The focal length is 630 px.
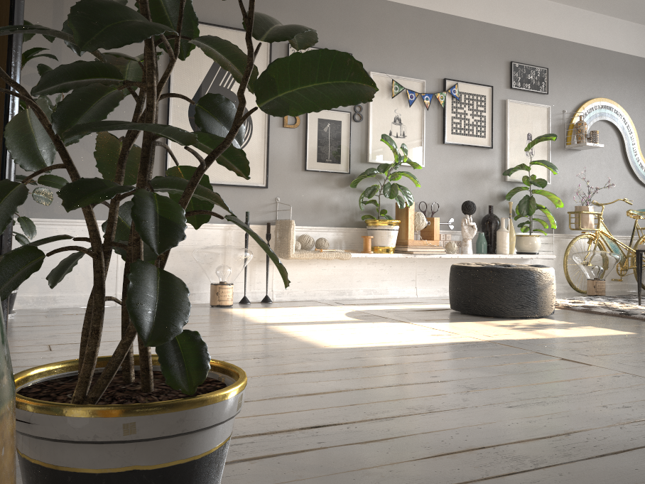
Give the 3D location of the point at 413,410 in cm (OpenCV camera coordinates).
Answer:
(28, 51, 193)

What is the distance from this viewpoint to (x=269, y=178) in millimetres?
4973

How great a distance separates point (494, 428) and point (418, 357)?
3.37 feet

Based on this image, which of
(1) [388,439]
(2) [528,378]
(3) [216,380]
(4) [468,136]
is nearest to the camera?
(3) [216,380]

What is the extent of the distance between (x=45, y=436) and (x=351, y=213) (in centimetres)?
455

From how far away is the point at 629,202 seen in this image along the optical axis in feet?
20.8

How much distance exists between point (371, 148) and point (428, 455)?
4048mm

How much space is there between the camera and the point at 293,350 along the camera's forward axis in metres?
2.87

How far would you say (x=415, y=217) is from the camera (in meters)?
5.30

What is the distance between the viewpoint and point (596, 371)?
8.40 feet

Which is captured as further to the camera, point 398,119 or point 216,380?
point 398,119

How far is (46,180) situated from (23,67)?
0.80 meters

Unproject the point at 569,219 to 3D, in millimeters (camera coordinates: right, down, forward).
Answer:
(2477, -230, 6300)

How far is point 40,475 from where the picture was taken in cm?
86

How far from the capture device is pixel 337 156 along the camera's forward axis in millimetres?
5220

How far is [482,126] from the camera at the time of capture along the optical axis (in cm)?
592

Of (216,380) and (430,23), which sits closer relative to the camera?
(216,380)

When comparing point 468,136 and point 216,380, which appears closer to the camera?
point 216,380

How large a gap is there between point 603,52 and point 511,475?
253 inches

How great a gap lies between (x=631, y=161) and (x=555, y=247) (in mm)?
1459

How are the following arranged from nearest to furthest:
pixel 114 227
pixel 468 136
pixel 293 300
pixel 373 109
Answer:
1. pixel 114 227
2. pixel 293 300
3. pixel 373 109
4. pixel 468 136

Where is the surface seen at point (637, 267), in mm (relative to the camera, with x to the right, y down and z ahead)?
(2518, 202, 5044)

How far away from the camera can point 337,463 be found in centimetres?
148
